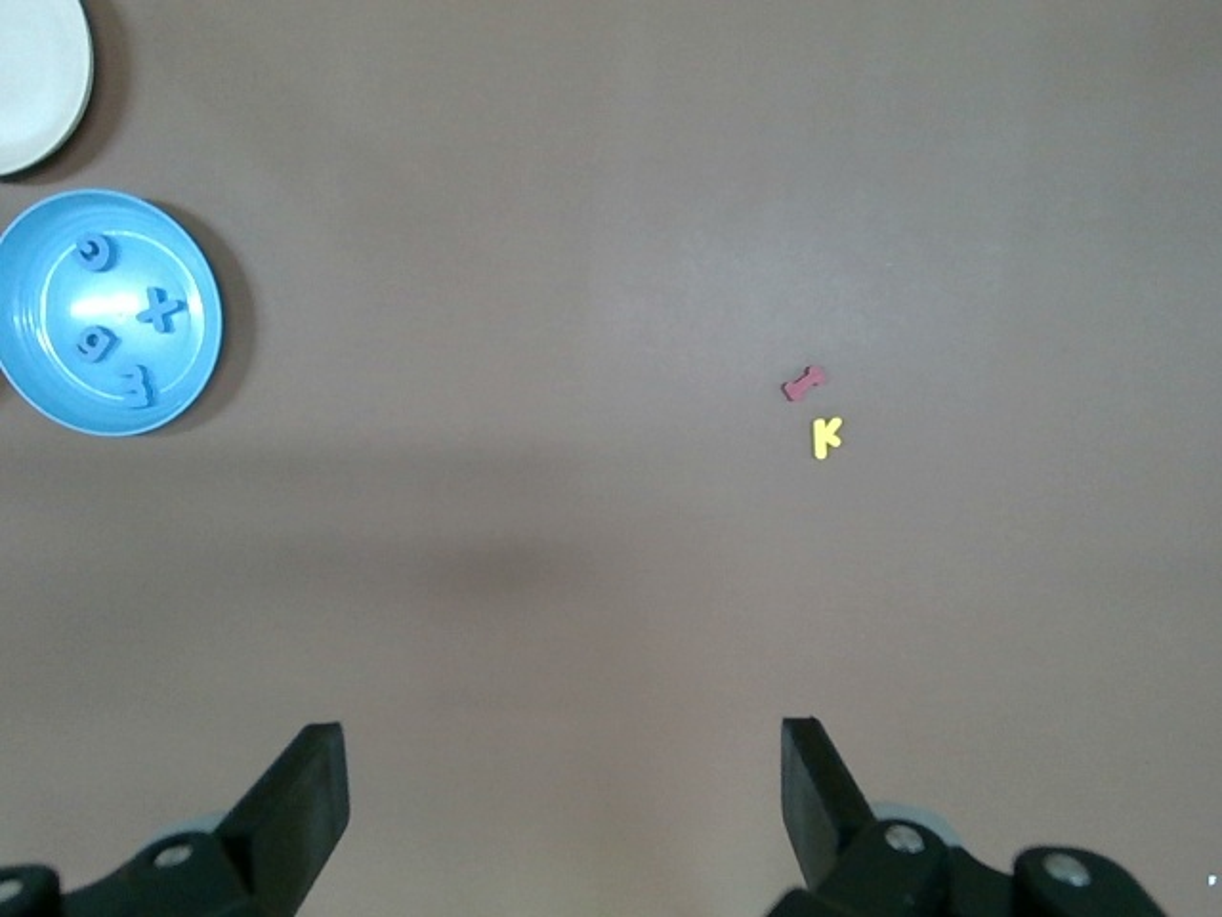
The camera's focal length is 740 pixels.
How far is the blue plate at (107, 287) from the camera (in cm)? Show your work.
Real size ≈ 19.5 cm
Edges: (110, 191), (110, 434)
Size in the image = 434 − 191 = 243 px
Depth = focal length × real size / size in the image = 740 × 19.5 / 243 = 59.4 cm
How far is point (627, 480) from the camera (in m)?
0.623
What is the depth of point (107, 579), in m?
0.654
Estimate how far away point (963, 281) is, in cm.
58.9
